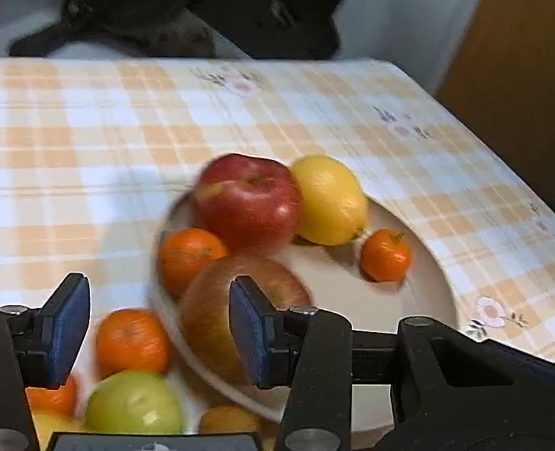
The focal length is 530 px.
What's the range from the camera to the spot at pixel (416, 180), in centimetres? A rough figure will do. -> That's 47 centimeters.
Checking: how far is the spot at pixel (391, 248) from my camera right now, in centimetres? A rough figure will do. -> Roughly 34 centimeters from the viewpoint.
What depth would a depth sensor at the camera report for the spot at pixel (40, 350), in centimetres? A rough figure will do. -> I'd estimate 9 centimeters.
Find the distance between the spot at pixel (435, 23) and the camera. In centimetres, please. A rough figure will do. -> It's roughly 133 centimeters from the lens.
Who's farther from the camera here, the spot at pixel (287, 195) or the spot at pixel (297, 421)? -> The farther one is the spot at pixel (287, 195).
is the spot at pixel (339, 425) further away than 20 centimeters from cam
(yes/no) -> no
